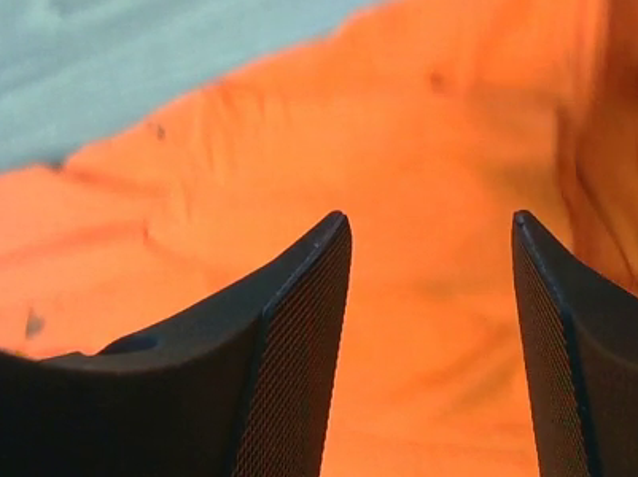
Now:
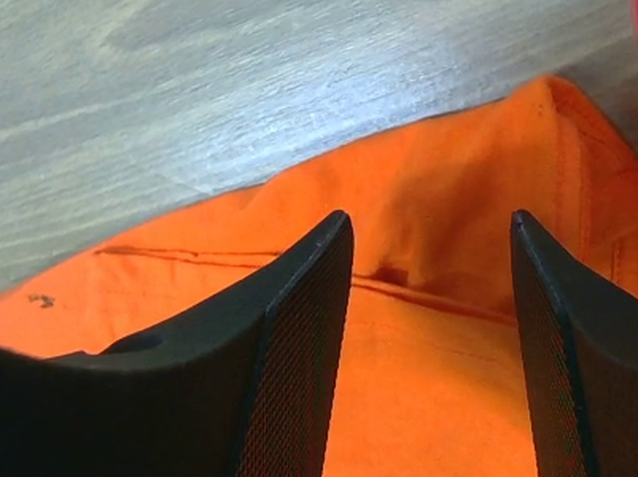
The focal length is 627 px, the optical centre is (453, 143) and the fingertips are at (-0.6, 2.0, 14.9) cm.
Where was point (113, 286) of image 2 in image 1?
[214, 121]
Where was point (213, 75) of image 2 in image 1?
out of view
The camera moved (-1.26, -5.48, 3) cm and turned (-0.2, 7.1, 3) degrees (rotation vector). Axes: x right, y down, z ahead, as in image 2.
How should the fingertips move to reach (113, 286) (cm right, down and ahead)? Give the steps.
Match in image 1: (214, 121)
Lens distortion: small
With the camera's turn undone = (214, 121) rotated by (0.2, -7.1, -3) degrees = (119, 133)
Shift in y = 133 - 286 = -153 px
Pixels from centre = 133 - 143 = -10 px
Depth = (focal length * move down - pixels from centre * move ahead) / shift = (627 * (-5.48) - (-10) * 3) / (-153) = (-3435.96 - (-30)) / (-153) = -3405.96 / (-153) = 22.3 cm
Right of the camera ~ -12.2 cm
Down from the camera ~ 5.2 cm
From the fingertips = (right, down, depth) - fingertips = (-12.2, 5.2, 22.3) - (-0.6, 2.0, 14.9) = (-11.6, 3.2, 7.4) cm
Between the fingers? no
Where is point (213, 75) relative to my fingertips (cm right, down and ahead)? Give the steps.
Match in image 1: out of view, so can't triangulate
Depth ~ 20.7 cm
Right of the camera = (x - centre x) * depth / focal length = (213 - 453) * 20.7 / 627 = -7.9 cm
Down from the camera = (y - centre y) * depth / focal length = (75 - 143) * 20.7 / 627 = -2.2 cm
From the fingertips = (right, down, depth) - fingertips = (-7.9, -2.2, 20.7) - (-0.6, 2.0, 14.9) = (-7.3, -4.2, 5.8) cm
Between the fingers? no
